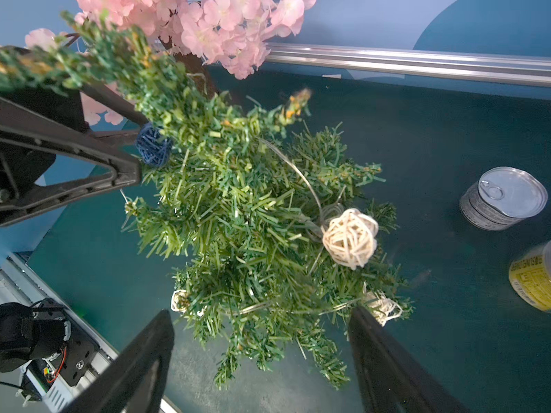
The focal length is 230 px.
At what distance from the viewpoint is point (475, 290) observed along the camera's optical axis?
0.38m

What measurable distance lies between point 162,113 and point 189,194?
0.07m

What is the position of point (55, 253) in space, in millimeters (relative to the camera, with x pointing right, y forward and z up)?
(-569, 554, -113)

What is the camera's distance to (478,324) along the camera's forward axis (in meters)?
0.37

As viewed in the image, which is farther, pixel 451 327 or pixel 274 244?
pixel 451 327

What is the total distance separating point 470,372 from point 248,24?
515mm

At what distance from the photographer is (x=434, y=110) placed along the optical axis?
0.51m

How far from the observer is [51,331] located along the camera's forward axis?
42.5 cm

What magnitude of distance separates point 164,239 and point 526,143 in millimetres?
615

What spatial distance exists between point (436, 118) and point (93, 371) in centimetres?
82.5

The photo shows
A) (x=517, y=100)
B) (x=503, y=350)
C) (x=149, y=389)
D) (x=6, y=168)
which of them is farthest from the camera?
(x=517, y=100)

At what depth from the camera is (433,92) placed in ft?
1.73

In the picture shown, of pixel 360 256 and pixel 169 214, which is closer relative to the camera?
pixel 360 256

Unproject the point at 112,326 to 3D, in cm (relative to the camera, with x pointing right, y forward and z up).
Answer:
(-33.6, 45.7, -22.8)

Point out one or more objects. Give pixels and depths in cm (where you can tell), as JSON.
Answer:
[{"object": "silver can", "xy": [504, 199], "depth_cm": 37.0}, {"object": "cream ball", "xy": [350, 238], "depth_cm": 12.7}, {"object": "yellow-labelled can", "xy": [550, 276]}]

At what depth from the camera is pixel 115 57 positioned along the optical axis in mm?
80

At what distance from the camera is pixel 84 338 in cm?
44.7

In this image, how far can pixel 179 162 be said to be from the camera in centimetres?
15.4
